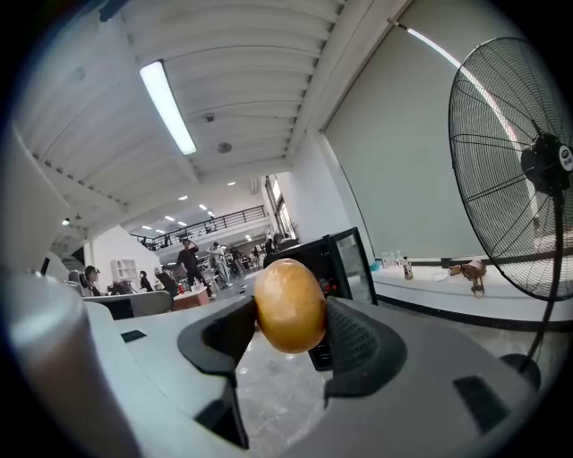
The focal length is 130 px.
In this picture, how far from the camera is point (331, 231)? 229.0 cm
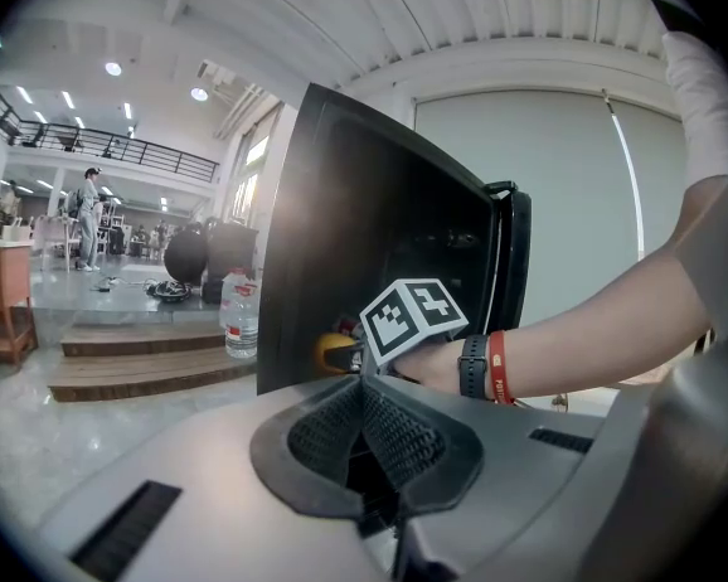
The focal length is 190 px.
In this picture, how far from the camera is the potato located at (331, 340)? 33.0 cm
